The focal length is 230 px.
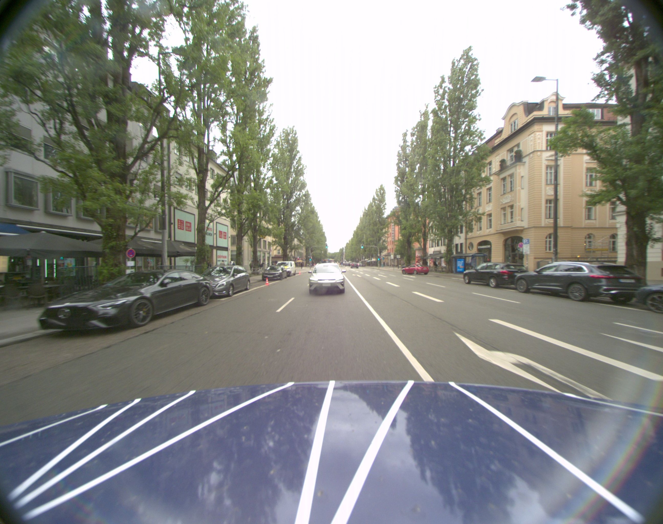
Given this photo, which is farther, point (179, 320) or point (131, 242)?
point (131, 242)

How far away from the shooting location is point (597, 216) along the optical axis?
27.8 meters

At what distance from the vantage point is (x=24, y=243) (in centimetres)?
937

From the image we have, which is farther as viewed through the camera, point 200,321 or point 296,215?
point 296,215

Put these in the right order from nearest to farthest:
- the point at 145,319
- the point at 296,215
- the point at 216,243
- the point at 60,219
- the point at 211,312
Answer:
the point at 145,319 → the point at 211,312 → the point at 60,219 → the point at 216,243 → the point at 296,215

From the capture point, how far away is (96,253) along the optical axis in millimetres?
10777

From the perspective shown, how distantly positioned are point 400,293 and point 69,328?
1127 centimetres

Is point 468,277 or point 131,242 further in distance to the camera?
point 468,277

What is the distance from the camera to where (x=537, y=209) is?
27.0m

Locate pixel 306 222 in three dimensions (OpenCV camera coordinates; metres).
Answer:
(-5.27, -8.44, 47.30)

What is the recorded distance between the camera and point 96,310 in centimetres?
521

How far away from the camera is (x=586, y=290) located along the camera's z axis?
9.27 m

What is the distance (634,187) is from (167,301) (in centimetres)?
2046

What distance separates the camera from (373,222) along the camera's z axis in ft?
260

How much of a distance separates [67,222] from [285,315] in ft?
59.3

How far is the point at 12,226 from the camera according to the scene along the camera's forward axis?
1155 cm

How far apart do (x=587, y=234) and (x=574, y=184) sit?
6163 millimetres

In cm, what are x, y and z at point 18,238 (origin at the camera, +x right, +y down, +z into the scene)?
(-1326, -109, 984)

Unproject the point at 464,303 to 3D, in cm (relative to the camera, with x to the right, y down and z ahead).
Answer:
(522, 152, 920)

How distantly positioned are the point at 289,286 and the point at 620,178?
18897 millimetres

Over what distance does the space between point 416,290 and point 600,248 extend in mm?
29400

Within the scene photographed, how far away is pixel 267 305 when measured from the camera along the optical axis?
9341 mm

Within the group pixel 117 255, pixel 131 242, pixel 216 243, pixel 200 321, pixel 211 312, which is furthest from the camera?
pixel 216 243
